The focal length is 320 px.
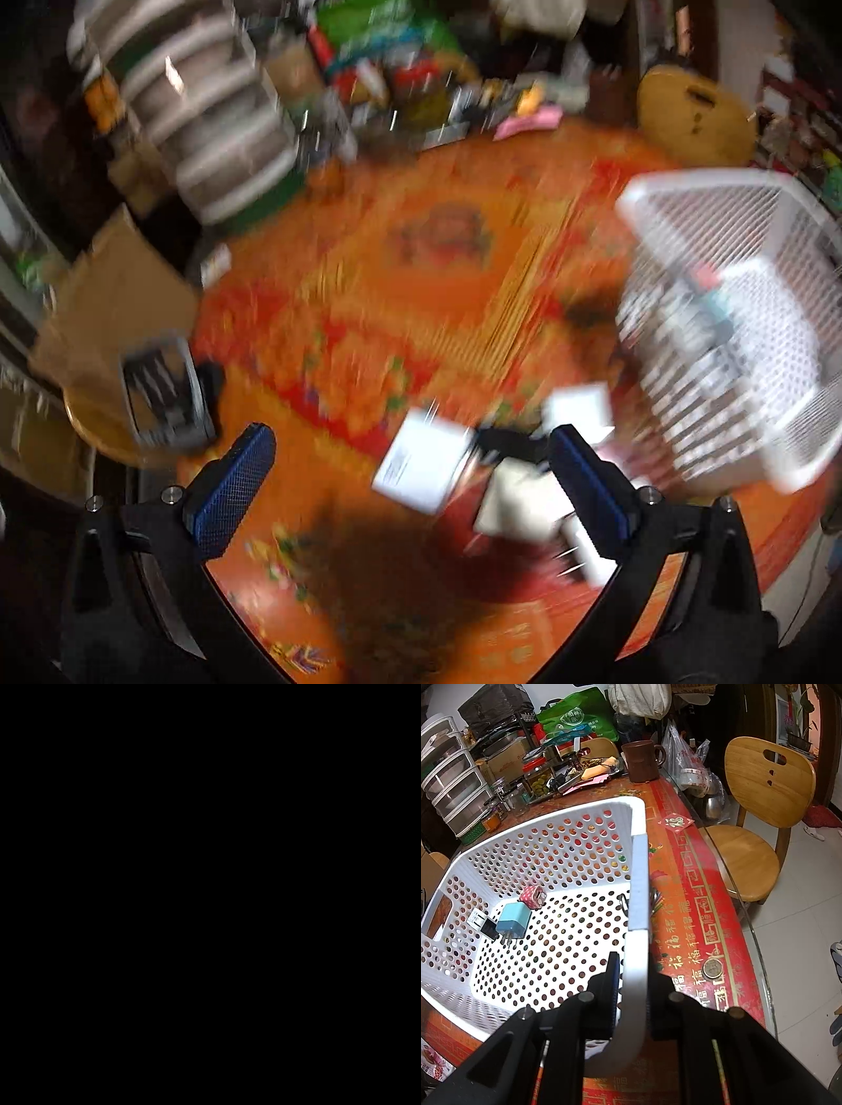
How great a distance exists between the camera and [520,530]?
17.0cm

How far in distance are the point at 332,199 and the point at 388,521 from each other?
0.478m

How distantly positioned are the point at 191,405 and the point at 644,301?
1.370 feet

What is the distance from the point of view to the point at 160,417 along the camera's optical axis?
272 millimetres

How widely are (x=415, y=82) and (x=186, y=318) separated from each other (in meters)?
0.541

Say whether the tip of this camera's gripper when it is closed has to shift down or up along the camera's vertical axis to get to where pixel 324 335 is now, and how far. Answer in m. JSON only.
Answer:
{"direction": "up", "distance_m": 0.030}

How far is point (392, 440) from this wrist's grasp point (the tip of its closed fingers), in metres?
0.140

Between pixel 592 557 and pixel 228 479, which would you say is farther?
pixel 592 557

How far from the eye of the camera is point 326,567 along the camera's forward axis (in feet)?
0.673

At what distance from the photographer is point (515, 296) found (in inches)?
11.95

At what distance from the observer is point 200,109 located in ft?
1.126

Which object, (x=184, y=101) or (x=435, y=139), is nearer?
(x=184, y=101)

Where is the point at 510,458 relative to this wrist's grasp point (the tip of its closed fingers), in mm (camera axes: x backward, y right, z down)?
(-68, 66, 51)

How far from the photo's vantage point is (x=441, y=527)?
208mm

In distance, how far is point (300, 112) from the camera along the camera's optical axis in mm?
492

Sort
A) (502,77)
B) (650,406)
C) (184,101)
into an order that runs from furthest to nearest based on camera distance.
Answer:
(502,77), (184,101), (650,406)

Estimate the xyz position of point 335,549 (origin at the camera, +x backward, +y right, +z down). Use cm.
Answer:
(-21.3, -6.3, 17.8)

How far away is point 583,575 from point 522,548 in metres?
0.055

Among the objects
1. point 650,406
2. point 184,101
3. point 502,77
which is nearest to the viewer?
point 650,406

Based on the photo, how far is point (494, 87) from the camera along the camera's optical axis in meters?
0.571

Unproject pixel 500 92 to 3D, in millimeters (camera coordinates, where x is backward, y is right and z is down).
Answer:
(-547, 192, -520)

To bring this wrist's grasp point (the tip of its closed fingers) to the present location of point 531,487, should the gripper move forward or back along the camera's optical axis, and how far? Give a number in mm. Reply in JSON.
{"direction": "forward", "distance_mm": 53}

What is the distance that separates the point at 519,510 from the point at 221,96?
2.140 feet

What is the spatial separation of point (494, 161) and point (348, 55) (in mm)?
713

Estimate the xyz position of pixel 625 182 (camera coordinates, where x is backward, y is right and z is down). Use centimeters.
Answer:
(-36.1, 31.1, -21.6)

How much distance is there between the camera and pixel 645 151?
1.311 ft
